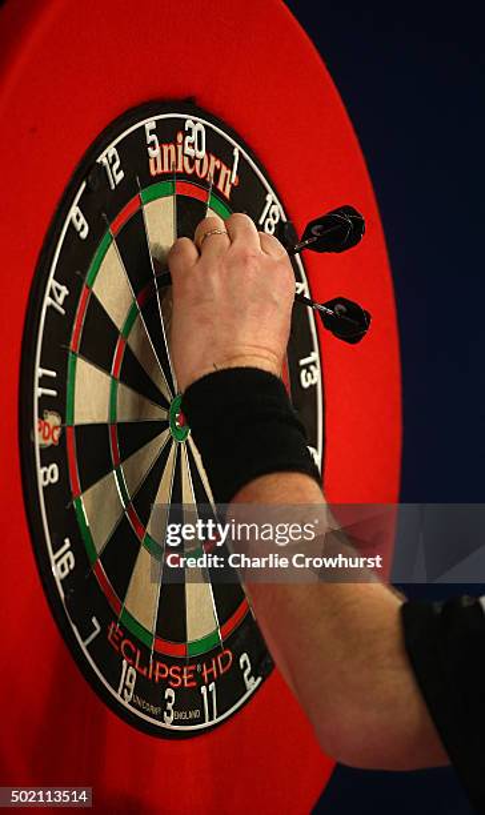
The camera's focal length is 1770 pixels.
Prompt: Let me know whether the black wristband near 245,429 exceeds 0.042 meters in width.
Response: Yes.

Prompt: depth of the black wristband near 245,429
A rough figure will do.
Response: 115 centimeters.

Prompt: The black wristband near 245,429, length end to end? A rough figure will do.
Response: 10 centimeters.

